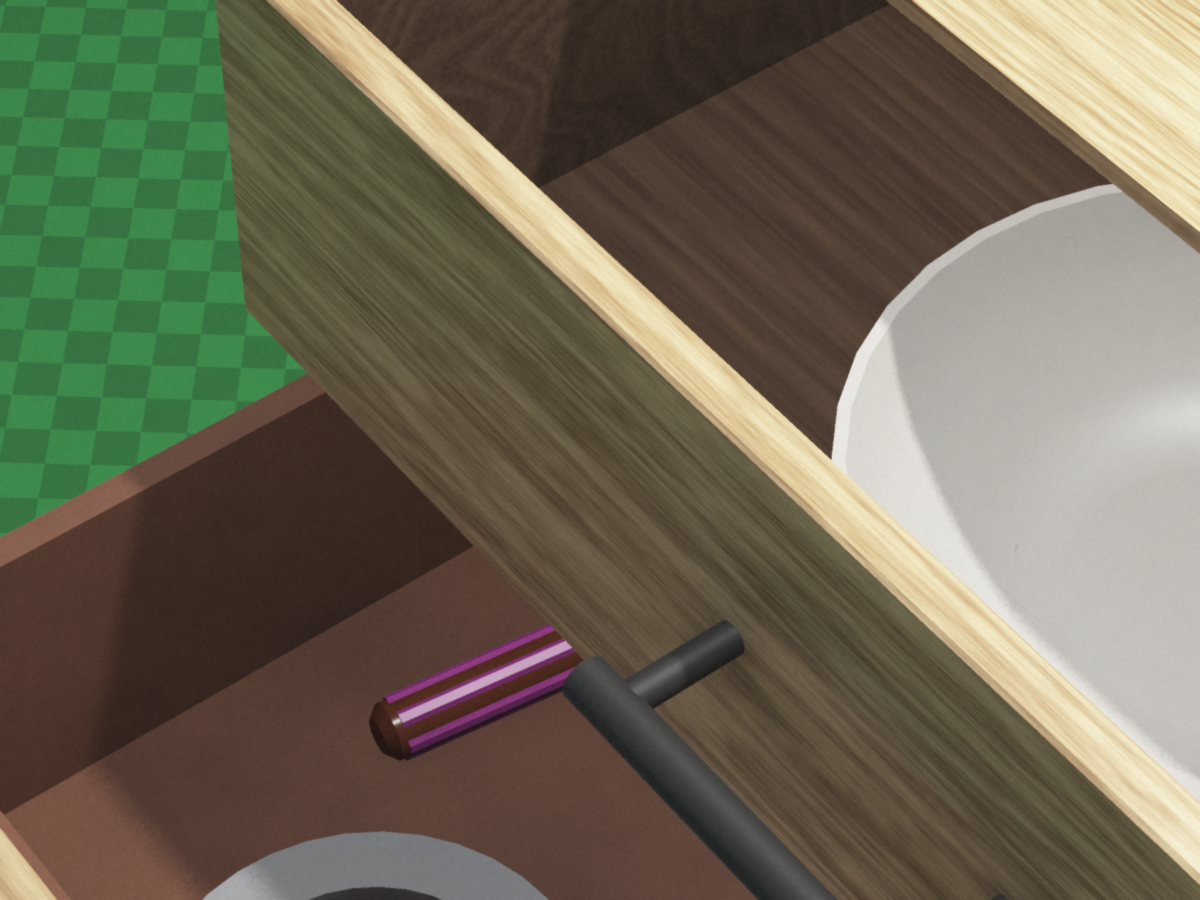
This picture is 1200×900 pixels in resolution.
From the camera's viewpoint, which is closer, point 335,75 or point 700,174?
point 335,75

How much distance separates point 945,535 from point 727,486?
4.52 inches

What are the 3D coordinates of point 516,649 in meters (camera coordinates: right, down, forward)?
(-0.022, 0.052, 0.887)

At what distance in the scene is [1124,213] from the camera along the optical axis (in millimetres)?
787

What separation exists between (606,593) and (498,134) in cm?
15.0

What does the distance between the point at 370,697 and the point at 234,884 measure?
0.085 meters

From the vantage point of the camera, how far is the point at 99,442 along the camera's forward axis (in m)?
1.131

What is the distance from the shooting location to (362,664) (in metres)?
0.904

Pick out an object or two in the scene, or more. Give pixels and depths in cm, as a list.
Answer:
- screwdriver [472, 694]: 87.8 cm

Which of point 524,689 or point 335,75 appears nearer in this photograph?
point 335,75

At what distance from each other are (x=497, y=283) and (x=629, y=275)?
37mm

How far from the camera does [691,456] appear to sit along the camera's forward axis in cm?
65.9

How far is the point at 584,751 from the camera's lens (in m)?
0.886

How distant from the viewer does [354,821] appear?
2.854 feet

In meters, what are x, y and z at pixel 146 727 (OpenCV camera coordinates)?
(-0.119, 0.073, 0.886)

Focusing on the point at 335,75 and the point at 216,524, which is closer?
the point at 335,75

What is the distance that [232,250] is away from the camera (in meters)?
1.192

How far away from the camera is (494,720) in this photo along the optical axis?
88.8 centimetres
